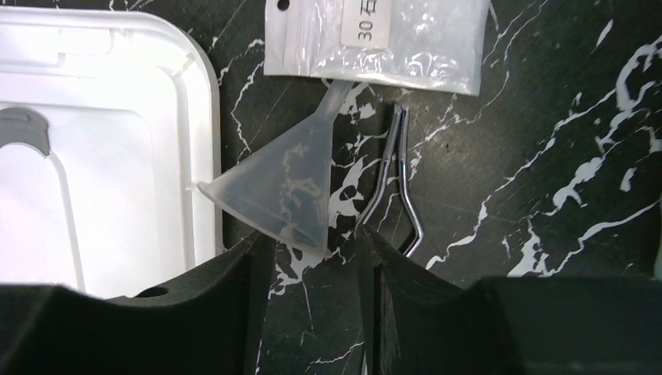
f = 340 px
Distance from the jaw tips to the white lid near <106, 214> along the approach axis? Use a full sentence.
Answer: In the gripper's forward direction, the gap from the tips to the white lid near <106, 214> measures 26 millimeters.
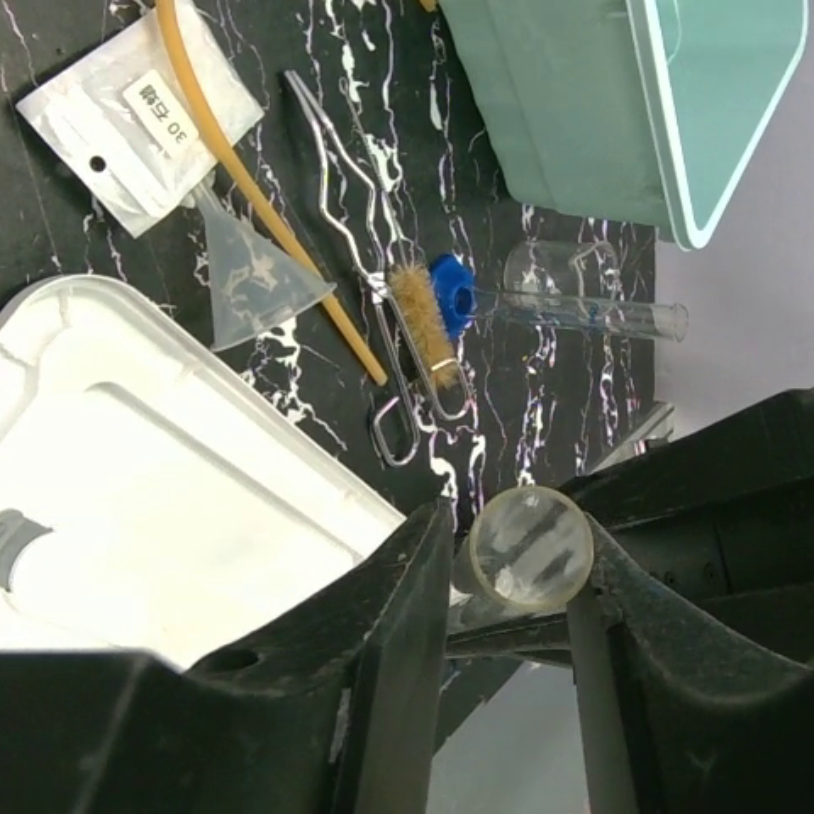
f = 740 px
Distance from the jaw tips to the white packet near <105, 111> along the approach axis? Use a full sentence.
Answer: In the gripper's forward direction, the gap from the tips to the white packet near <105, 111> measures 184 millimeters.
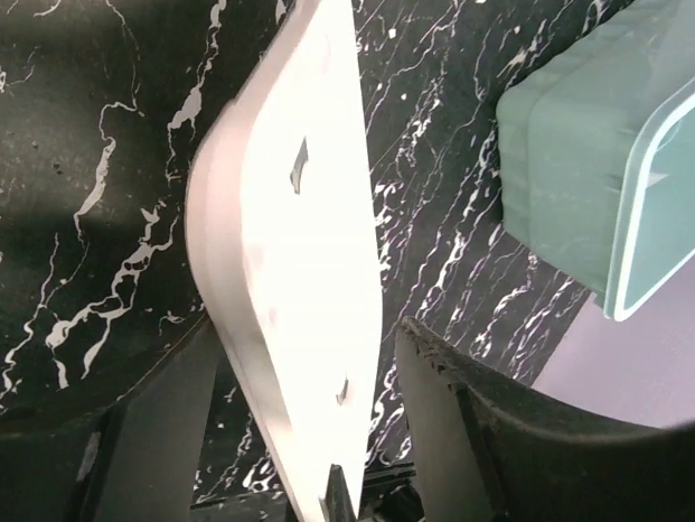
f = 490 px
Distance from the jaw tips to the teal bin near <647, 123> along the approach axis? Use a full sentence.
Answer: In the gripper's forward direction, the gap from the tips to the teal bin near <647, 123> measures 181 millimeters.
